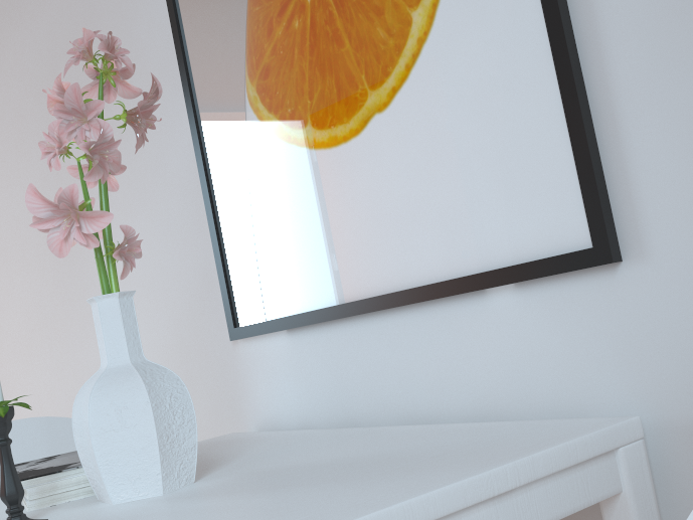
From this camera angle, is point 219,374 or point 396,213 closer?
point 396,213

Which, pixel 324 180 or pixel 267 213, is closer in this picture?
pixel 324 180

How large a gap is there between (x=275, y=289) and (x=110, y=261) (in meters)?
0.43

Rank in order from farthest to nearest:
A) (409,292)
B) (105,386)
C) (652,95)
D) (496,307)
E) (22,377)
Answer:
(22,377) → (409,292) → (496,307) → (105,386) → (652,95)

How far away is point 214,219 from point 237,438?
1.27 ft

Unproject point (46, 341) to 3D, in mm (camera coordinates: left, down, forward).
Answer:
(794, 216, 2326)

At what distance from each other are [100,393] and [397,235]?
1.49ft

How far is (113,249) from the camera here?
3.44ft

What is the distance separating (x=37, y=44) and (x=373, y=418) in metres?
1.38

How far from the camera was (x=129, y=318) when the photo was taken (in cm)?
105

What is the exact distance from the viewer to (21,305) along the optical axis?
2.44 m

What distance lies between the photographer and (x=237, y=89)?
1.48 metres

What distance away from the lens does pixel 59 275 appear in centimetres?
220

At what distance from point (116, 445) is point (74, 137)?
369mm

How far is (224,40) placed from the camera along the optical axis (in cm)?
150

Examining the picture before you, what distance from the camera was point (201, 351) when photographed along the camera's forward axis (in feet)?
5.56

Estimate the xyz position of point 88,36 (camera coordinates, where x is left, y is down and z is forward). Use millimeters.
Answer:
(314, -271, 1078)

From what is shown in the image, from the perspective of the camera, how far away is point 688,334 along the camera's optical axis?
92 centimetres

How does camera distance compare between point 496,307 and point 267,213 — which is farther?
point 267,213

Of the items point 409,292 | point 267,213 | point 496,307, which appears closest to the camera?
point 496,307

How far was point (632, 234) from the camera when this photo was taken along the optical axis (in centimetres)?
96

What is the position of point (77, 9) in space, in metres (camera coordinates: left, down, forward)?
(0.59, -0.55, 1.95)

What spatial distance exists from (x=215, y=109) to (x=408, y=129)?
481 mm
